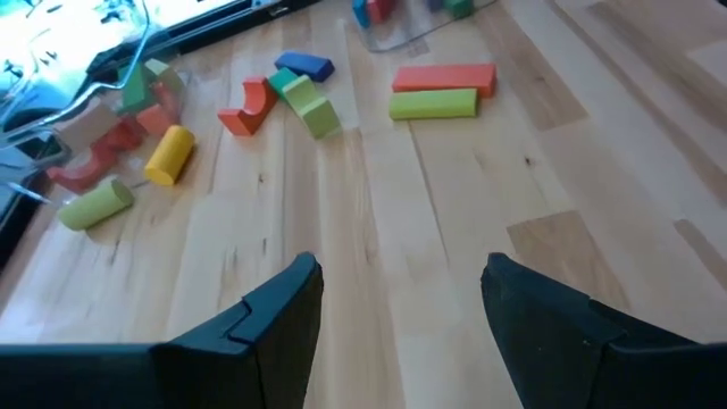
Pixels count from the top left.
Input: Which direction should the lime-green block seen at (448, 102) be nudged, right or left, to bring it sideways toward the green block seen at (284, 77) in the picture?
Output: left
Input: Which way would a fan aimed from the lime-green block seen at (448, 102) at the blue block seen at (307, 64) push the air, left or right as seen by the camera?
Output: left
